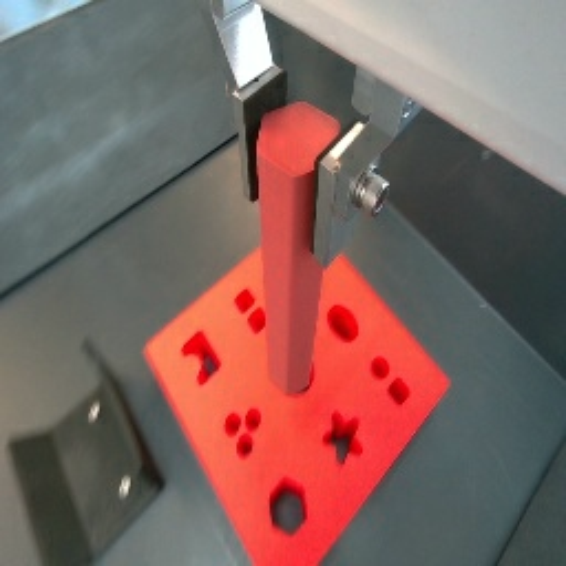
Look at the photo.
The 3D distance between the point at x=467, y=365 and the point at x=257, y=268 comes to 0.27 m.
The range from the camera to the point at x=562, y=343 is 0.39 m.
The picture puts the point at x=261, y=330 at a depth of 0.38 m.
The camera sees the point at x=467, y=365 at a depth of 0.41 m.
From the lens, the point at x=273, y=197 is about 0.13 m away.
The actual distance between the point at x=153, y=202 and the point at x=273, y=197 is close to 0.43 m.
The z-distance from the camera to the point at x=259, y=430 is 0.33 m.
